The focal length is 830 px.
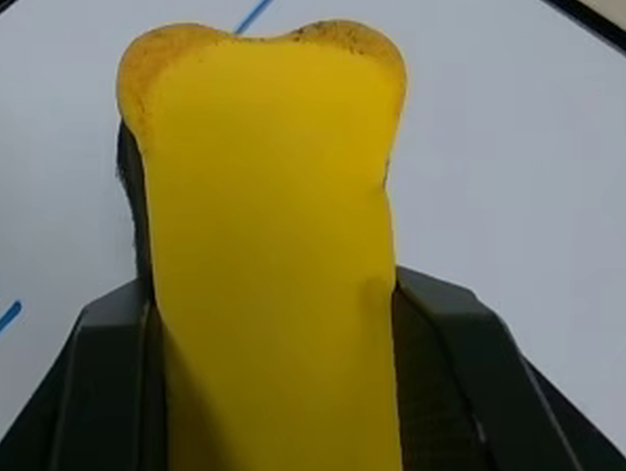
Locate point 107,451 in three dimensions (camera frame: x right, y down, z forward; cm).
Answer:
(-1.7, 1.8, 6.6)

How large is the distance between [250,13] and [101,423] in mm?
150

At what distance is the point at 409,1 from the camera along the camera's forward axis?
0.649 feet

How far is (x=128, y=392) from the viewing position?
7.3cm

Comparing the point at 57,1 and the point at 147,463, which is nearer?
the point at 147,463

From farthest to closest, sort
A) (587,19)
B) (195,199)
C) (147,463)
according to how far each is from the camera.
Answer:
1. (587,19)
2. (195,199)
3. (147,463)

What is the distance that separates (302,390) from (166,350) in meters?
0.016

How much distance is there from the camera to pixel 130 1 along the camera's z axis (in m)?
0.207

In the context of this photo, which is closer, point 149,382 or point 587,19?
point 149,382

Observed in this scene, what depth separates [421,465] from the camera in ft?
0.286

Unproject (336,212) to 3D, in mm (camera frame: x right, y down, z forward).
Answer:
(2, -3, 98)

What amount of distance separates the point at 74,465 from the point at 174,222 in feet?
0.116

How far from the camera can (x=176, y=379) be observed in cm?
9.0

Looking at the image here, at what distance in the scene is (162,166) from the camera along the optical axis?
0.095 meters

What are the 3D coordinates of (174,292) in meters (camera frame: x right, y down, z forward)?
(-0.016, 0.006, 0.092)

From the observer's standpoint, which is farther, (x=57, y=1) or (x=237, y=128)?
(x=57, y=1)

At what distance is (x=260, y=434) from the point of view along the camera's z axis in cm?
9.2

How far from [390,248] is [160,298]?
0.028 m

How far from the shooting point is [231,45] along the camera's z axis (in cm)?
9.9

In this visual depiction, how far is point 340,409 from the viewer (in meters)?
0.095

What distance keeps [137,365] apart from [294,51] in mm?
44

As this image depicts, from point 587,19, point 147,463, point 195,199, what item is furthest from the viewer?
point 587,19
